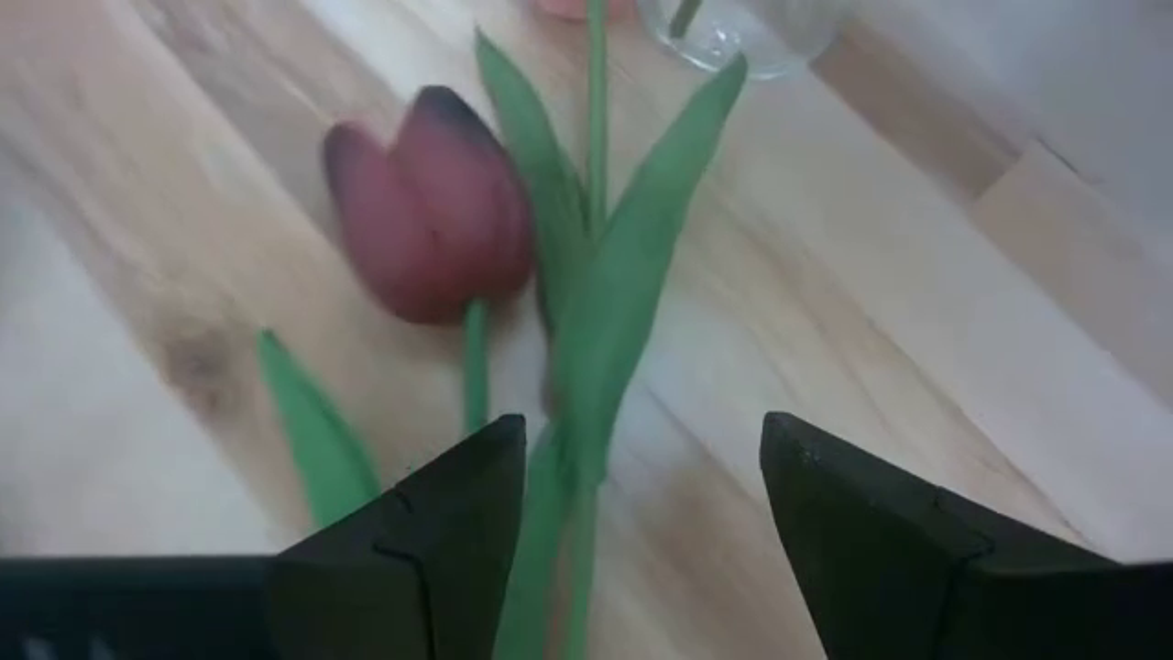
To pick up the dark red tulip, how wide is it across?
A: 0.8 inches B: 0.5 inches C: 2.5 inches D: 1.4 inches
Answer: D
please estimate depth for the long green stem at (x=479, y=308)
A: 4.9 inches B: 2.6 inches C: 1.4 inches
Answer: A
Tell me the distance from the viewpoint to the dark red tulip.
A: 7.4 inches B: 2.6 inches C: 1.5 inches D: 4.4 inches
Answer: D
